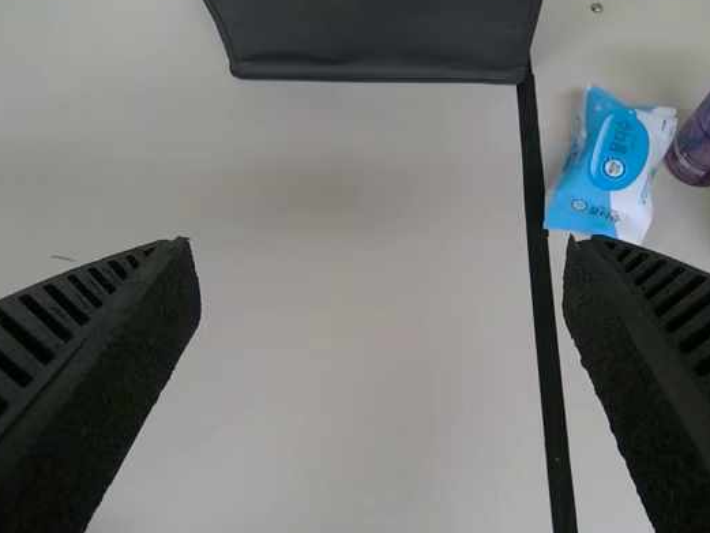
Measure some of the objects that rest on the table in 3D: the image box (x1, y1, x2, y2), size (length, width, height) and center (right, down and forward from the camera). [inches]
1. blue wet wipes pack: [545, 86, 677, 244]; [5.2, 3.3, 2.5]; [8.8, -3.3, 17.4] in

